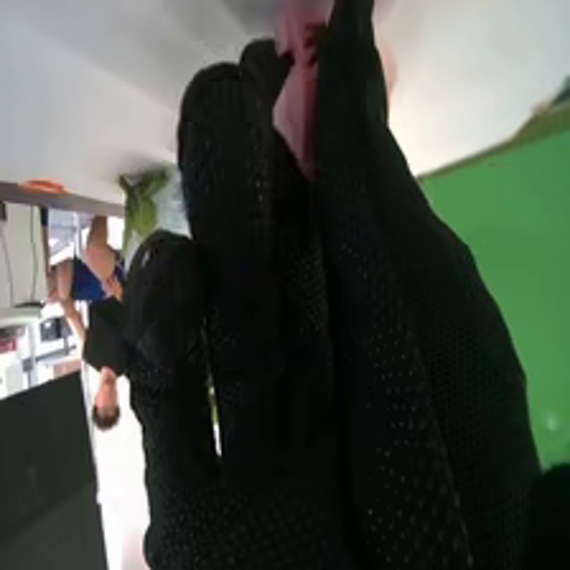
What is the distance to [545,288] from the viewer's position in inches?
15.44

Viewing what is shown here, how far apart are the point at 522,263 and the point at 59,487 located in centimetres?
89.1

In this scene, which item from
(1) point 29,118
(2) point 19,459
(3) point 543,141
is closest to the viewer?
(1) point 29,118

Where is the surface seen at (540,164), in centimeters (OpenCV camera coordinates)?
(33.3, -8.8, 37.5)

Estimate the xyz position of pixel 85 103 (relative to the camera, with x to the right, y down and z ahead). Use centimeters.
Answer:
(-8.5, -4.2, 11.9)

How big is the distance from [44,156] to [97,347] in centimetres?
287.3

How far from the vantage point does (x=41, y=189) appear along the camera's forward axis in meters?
0.165

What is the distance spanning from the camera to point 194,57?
11.3 centimetres

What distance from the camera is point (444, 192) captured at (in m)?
0.414

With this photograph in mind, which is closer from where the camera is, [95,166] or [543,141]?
[95,166]

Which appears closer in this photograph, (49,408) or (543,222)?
(543,222)

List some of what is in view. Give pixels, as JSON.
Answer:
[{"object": "pink flower", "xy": [298, 95]}]

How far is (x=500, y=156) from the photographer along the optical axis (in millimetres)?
385

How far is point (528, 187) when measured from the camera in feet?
1.252

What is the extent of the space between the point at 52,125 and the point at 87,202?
7.1 cm

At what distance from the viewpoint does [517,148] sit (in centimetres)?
37.6

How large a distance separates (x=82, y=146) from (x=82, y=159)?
0.40 inches

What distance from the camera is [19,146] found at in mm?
132
